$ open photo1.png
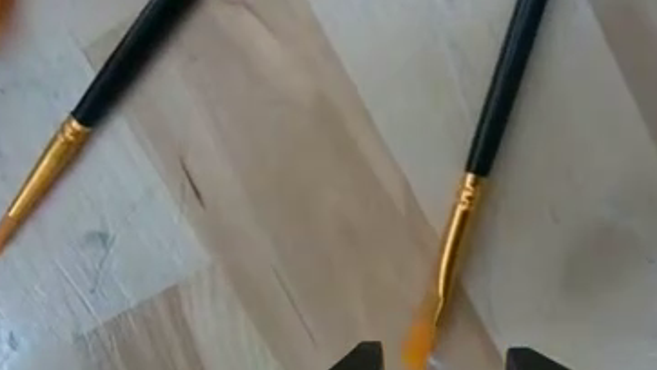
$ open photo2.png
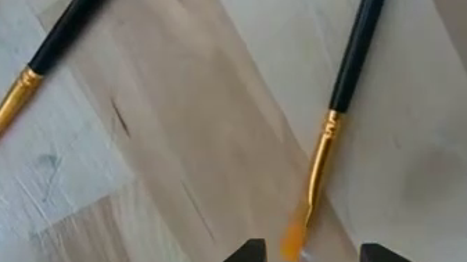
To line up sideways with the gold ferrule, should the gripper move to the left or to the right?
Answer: Left
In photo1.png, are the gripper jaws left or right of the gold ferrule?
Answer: Right
